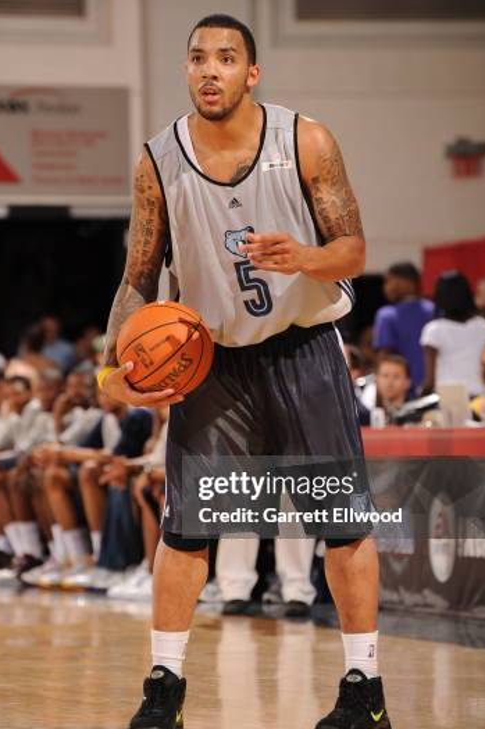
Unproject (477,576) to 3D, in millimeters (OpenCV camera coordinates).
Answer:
(1084, 981, 12235)

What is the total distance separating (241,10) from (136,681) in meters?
16.1

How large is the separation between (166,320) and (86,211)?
1805cm

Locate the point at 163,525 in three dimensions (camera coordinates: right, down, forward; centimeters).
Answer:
(-22, 45, 734)

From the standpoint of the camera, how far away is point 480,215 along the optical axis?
25650 millimetres

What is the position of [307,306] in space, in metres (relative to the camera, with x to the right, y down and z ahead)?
(0.18, -0.16, 7.30)

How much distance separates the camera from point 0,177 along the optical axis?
24572mm

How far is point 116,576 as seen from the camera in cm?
1627

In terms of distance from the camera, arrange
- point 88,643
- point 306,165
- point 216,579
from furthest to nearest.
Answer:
point 216,579 → point 88,643 → point 306,165

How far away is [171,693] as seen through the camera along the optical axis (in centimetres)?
714

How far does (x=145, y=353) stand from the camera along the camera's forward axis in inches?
276

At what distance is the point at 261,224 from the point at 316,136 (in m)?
0.29

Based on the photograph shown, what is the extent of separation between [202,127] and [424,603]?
592cm

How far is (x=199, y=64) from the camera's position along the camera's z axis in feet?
23.5

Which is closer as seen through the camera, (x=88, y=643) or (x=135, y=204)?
(x=135, y=204)

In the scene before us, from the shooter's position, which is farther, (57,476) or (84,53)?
(84,53)

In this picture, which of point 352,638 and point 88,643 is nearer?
point 352,638

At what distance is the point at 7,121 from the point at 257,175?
1760cm

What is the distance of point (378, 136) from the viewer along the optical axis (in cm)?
2565

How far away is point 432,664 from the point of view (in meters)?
9.84

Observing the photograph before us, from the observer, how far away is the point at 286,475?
7.25 meters

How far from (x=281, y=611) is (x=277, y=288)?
653 cm

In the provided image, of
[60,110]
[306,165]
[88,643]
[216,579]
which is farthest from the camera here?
[60,110]
